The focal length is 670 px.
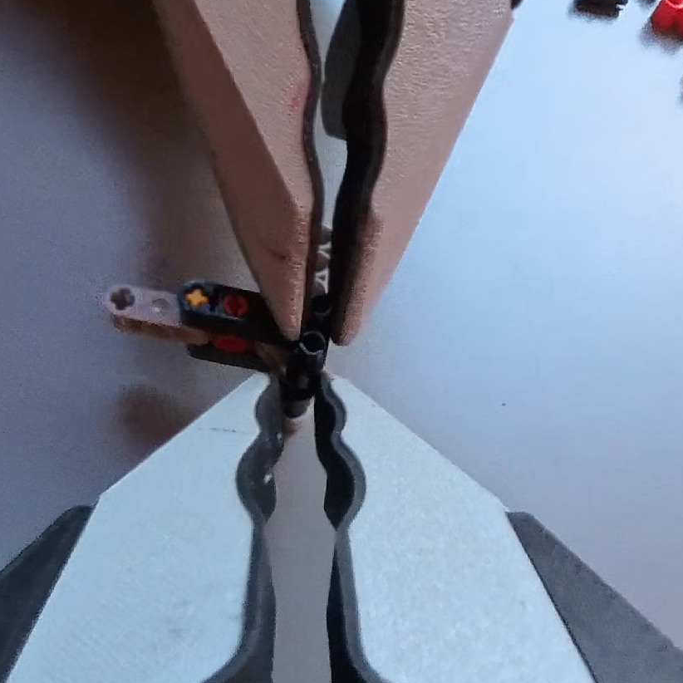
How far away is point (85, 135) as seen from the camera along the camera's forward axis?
0.192m

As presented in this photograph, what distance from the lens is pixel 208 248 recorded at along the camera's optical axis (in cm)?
18.4

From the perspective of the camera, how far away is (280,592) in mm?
150

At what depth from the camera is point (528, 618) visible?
76 mm

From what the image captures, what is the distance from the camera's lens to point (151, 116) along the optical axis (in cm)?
19.8

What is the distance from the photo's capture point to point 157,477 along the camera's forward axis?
99 millimetres

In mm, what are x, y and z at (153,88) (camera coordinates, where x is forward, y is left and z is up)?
(202, 55, 70)

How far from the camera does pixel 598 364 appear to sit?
19.1 cm

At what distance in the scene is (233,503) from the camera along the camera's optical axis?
3.65 inches

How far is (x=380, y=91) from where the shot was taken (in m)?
0.122
